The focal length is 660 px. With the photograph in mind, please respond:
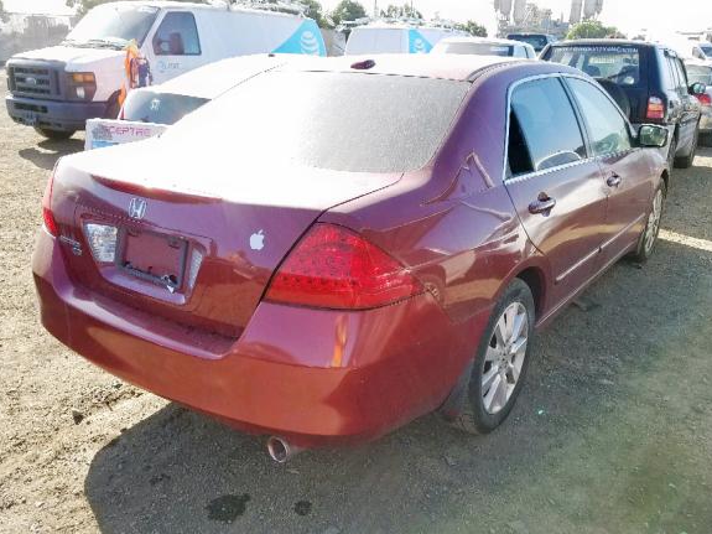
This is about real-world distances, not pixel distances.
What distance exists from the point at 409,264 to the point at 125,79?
8689 mm

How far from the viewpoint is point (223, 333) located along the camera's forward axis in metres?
2.27

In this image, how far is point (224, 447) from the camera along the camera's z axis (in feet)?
9.71

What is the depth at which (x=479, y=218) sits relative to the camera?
2.57 m

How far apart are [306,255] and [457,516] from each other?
48.7 inches

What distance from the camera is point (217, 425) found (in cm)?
311

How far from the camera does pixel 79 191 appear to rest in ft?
8.49

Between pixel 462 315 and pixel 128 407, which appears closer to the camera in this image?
pixel 462 315

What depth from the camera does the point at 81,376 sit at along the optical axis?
3519 mm

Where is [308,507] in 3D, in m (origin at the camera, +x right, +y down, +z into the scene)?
(-0.19, 0.95, 2.61)

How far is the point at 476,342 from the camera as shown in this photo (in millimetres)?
2632

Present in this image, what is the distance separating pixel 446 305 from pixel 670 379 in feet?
6.38

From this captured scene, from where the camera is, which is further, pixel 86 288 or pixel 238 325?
pixel 86 288

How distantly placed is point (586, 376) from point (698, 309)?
5.00 feet

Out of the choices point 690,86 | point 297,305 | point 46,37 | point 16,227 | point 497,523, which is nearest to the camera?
point 297,305

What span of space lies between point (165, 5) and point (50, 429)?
30.2ft

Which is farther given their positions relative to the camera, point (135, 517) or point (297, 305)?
point (135, 517)

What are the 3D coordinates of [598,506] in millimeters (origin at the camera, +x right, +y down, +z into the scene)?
(975, 959, 2628)

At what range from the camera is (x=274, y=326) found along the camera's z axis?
2.13m

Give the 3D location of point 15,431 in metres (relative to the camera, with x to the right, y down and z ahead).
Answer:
(-1.55, 0.75, 3.03)

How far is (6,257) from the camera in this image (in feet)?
17.1

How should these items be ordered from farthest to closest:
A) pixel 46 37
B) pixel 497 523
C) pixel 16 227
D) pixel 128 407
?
pixel 46 37 > pixel 16 227 > pixel 128 407 > pixel 497 523

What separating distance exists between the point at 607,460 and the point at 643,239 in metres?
2.89
